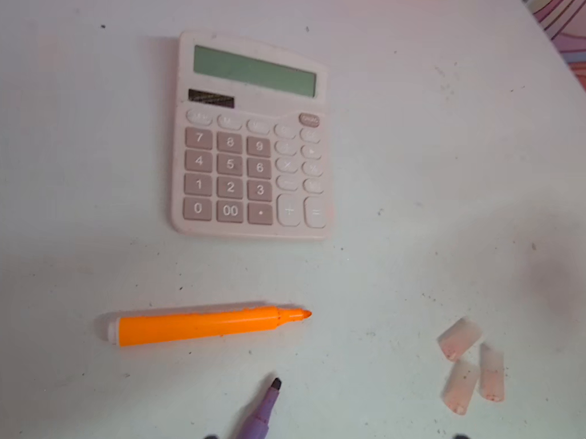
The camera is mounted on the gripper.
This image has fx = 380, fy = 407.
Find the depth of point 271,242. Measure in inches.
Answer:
11.5 inches.
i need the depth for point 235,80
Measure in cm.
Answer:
31.1 centimetres.
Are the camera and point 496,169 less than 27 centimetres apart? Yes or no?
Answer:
No.
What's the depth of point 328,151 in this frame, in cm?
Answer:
32.1 centimetres.
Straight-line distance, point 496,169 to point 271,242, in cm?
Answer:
28.5 centimetres.
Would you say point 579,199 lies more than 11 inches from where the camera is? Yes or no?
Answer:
Yes.
